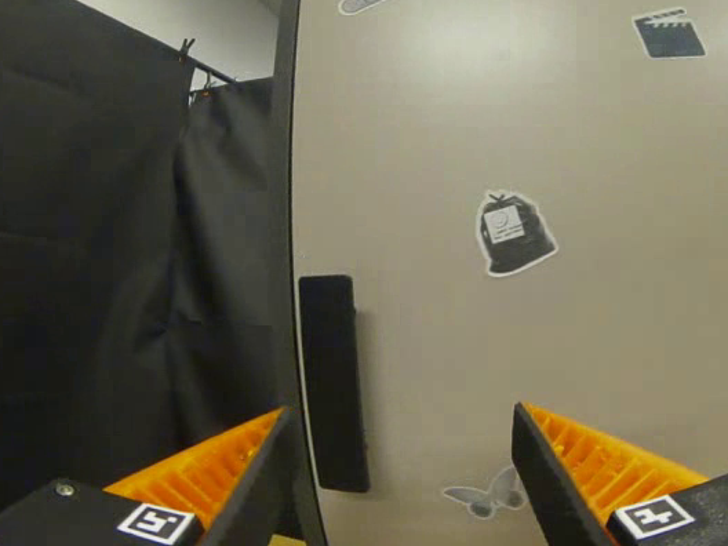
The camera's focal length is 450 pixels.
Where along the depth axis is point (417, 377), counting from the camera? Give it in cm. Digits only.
25.1
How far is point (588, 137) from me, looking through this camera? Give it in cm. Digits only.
21.9
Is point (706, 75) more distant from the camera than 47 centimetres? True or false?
false
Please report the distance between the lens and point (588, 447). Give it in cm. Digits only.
11.5
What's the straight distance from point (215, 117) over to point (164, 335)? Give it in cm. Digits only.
66.0
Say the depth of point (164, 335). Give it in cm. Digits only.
102.2
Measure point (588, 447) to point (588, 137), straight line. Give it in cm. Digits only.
19.4
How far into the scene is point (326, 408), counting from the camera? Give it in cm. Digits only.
23.2
